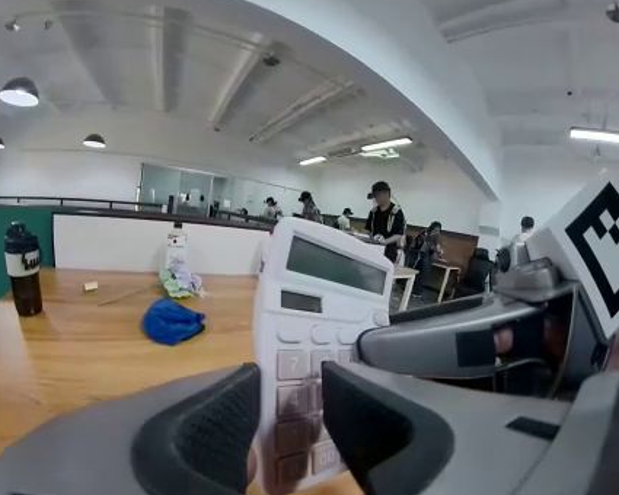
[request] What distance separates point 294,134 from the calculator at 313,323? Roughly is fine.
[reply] 5.9 m
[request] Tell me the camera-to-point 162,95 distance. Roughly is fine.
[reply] 3.6 m
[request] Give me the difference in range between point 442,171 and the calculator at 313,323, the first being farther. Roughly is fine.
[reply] 4.1 m
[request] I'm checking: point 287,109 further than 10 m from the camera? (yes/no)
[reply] No
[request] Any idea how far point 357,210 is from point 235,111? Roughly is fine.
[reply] 3.8 m
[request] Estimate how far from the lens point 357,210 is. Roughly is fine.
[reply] 5.4 m
